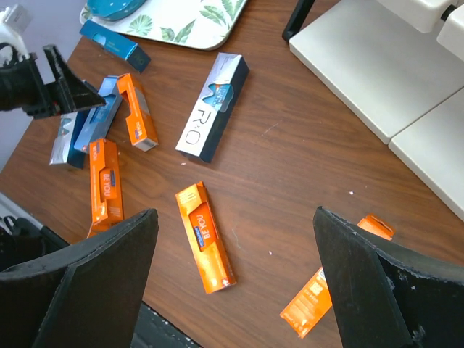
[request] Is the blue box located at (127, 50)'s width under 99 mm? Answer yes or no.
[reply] yes
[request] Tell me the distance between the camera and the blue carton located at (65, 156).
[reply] around 550 mm
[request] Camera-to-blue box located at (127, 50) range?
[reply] around 563 mm
